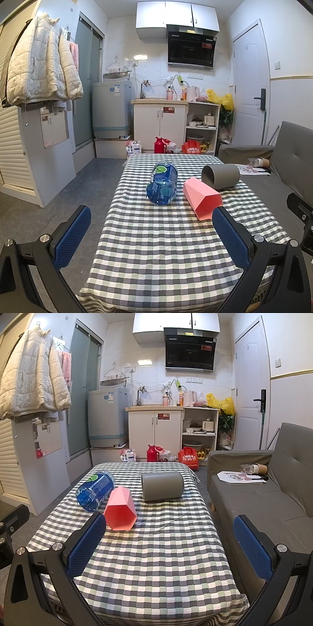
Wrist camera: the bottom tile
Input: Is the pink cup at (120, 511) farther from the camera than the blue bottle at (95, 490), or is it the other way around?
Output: blue bottle
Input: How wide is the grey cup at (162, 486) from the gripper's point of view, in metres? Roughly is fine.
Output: 0.07
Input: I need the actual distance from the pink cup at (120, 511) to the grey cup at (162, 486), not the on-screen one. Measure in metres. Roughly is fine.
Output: 0.13
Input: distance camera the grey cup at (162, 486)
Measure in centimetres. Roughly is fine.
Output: 36
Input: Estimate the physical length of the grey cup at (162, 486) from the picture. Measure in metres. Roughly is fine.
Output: 0.10
